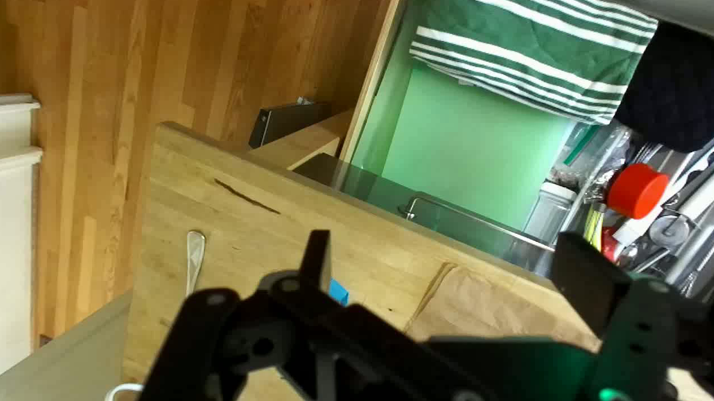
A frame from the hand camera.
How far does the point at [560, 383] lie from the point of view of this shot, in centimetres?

Somewhere near 8.3 centimetres.

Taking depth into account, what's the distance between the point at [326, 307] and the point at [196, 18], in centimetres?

I get 144.4 centimetres.

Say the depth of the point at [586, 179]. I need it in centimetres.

The depth is 70.9 centimetres.

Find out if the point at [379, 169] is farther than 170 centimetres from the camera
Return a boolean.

false

